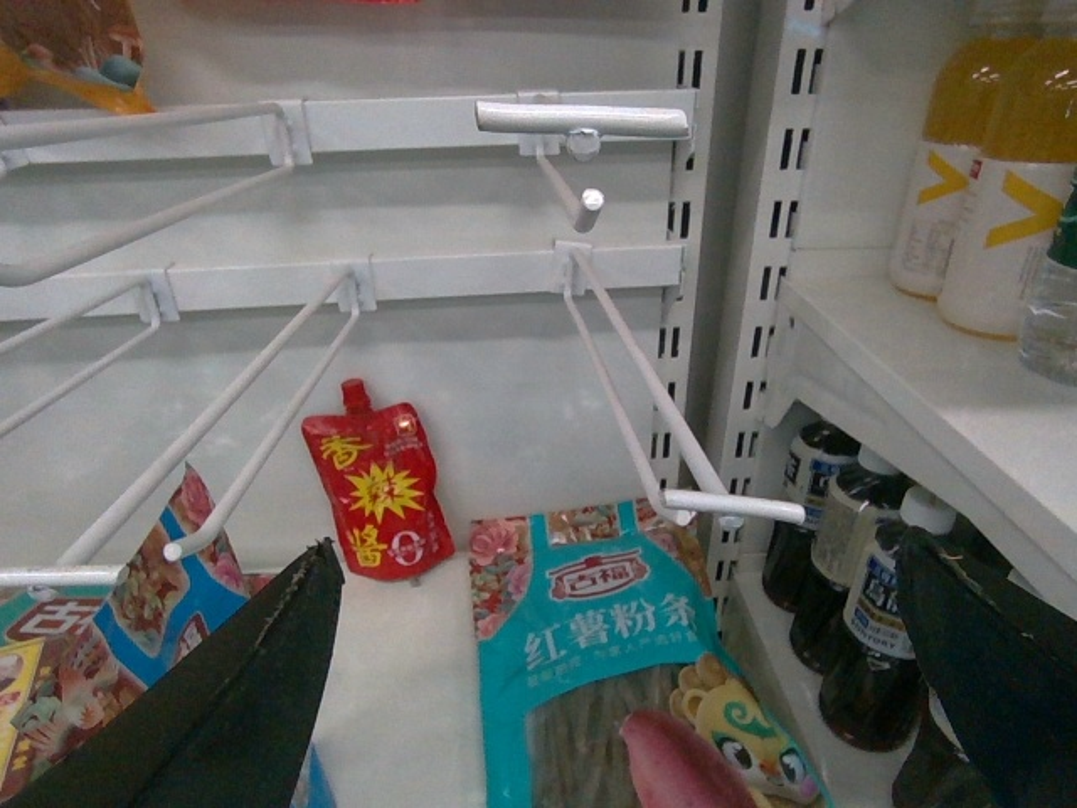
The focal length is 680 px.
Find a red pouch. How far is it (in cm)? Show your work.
Position in the image: (372, 453)
Edge pixels: (329, 496), (432, 461)
Size in the image = √((432 − 329)² + (496 − 461)²) = 109 px
Physical size ≈ 8.6 cm
Distance from the camera = focal length × physical size ÷ size in the image = 680 × 8.6 ÷ 109 = 53.7 cm
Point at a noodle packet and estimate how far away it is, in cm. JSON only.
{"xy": [603, 660], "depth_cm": 44.1}
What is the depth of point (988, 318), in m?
0.404
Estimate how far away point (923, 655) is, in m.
0.094
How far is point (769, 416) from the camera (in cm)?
55.2
